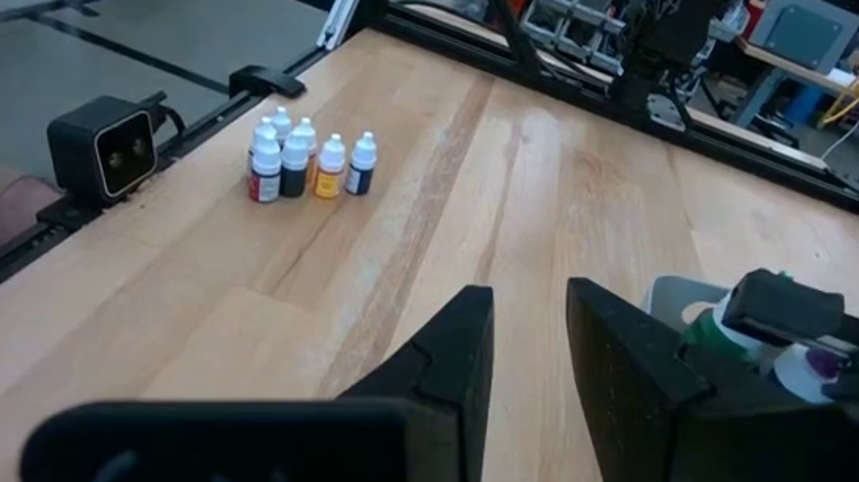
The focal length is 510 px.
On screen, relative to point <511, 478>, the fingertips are higher.
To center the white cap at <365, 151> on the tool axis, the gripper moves 96 millimetres left and 36 millimetres down.
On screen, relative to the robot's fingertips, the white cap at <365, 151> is higher.
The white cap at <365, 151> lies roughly 286 millimetres from the fingertips.
